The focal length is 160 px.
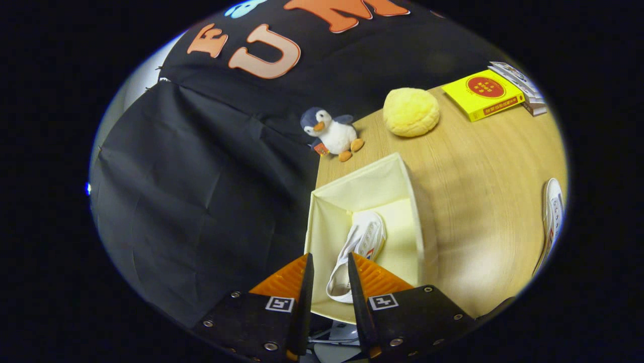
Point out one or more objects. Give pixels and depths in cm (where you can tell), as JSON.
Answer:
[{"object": "white sneaker", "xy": [365, 239]}, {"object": "plush penguin", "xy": [331, 131], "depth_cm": 47.9}, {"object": "yellow round cushion", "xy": [411, 112], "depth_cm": 30.9}, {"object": "yellow book", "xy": [482, 94]}, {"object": "cream fabric storage box", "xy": [363, 184], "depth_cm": 27.8}]

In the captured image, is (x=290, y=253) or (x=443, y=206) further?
(x=290, y=253)

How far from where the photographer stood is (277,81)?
0.558m

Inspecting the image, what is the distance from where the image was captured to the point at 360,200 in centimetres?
33.4

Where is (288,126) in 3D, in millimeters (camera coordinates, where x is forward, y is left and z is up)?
(819, 210, 378)

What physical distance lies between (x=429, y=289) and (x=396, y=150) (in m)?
0.421

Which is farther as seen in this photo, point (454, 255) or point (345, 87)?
point (345, 87)

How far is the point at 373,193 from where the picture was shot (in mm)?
306

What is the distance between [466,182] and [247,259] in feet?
2.938

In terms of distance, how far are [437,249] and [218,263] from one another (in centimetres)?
82.7

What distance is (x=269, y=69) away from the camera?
487 millimetres

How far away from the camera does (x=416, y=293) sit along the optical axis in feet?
0.214

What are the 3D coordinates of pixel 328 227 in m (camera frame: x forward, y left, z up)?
(0.311, -0.002, -0.087)

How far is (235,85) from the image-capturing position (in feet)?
1.829

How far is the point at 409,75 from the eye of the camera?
0.419 meters

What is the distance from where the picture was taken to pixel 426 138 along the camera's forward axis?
358 mm

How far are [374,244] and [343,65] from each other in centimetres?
67.1

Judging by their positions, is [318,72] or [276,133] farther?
[276,133]
